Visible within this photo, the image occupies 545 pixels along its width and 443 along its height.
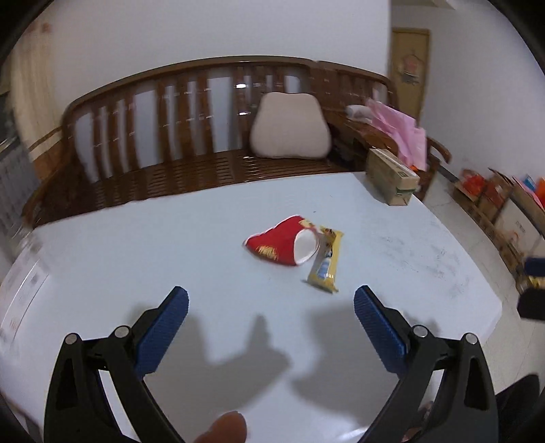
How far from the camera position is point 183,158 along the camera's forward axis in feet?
3.56

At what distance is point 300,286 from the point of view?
10.06 inches

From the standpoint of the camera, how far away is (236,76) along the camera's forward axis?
958 mm

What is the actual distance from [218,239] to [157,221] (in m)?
0.13

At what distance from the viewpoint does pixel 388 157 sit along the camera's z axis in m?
0.38

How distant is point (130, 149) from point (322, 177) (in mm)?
1126

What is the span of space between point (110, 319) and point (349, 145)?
1.04 m

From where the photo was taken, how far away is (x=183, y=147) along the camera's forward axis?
104.1cm

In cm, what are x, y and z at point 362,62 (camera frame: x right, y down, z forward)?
(67.4, -122.1, 105.5)

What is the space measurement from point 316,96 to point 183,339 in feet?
4.17

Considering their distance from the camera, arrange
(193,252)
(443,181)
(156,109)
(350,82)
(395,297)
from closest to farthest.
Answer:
(395,297) < (193,252) < (156,109) < (350,82) < (443,181)

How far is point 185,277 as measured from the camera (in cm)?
26.0

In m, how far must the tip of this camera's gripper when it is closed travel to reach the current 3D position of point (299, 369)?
0.12

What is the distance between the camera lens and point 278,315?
0.23m

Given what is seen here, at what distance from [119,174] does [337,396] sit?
140.0 centimetres

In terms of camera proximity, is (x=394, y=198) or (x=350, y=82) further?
(x=350, y=82)

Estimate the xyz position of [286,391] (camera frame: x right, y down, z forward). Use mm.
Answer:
(16, 161, 161)

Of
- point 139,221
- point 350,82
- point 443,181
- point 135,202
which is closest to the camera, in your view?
point 139,221

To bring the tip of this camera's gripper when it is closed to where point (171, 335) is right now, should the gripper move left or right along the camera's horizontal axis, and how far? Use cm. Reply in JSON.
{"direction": "left", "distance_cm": 4.7}

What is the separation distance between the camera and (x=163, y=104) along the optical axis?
0.92 meters

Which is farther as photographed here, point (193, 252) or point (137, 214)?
point (137, 214)

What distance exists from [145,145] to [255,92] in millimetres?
736

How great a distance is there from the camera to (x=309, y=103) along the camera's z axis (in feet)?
3.21

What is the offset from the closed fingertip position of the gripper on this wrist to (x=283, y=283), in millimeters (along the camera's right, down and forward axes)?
(16, 34, 128)

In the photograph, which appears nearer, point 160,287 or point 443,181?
point 160,287

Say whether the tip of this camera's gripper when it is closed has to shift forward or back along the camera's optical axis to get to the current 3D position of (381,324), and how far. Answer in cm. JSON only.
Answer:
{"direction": "back", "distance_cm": 5.6}

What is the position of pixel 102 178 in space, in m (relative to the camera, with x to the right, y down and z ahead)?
(-1.061, -0.319, 0.974)
